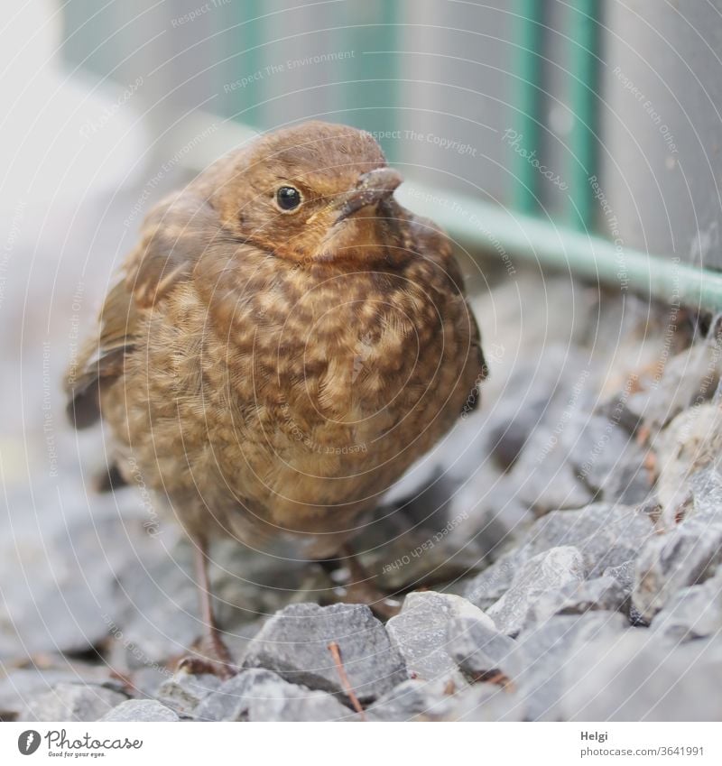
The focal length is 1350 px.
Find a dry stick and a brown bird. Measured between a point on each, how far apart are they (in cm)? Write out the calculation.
Dry stick: pixel (345, 678), depth ≈ 32.9 cm
Brown bird: pixel (279, 347), depth ≈ 33.7 cm
Difference in the image plane ≈ 8.3 cm
Depth difference = 33.7 − 32.9 = 0.8 cm
Straight-line distance = √(difference in the image plane² + depth difference²) = √(8.3² + 0.8²) = 8.3 cm
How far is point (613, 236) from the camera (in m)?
0.380
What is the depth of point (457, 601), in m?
0.340
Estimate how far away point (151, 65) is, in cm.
34.6
